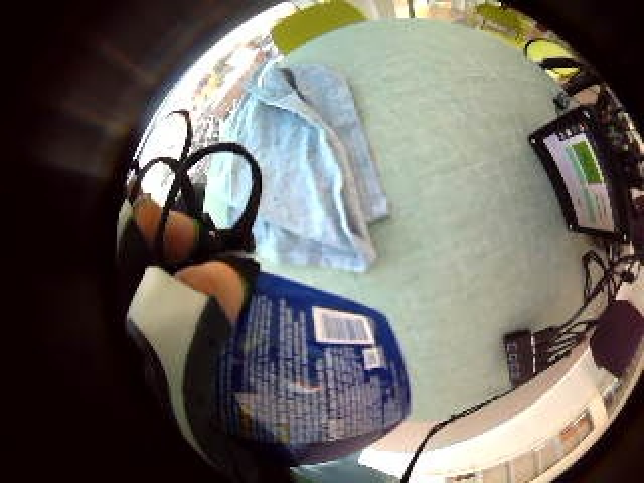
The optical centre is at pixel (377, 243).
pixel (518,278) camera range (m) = 0.139
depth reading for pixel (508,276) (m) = 0.143
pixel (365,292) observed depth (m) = 0.184
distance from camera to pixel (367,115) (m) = 0.147
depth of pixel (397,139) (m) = 0.146
